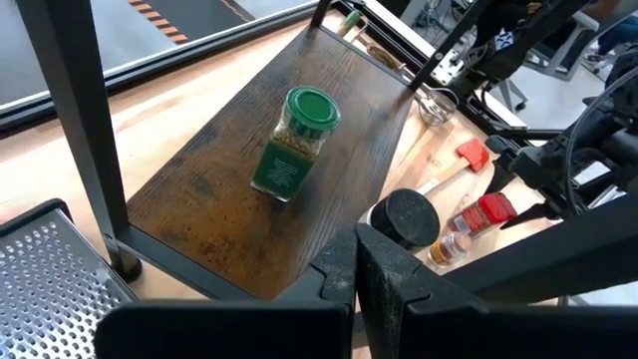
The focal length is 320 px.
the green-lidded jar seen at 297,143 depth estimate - 24.9 centimetres
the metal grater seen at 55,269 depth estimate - 25.7 centimetres
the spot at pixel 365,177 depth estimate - 37.7 centimetres
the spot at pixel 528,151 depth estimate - 43.4 centimetres
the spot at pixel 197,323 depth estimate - 3.5 centimetres
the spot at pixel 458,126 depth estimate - 72.2 centimetres
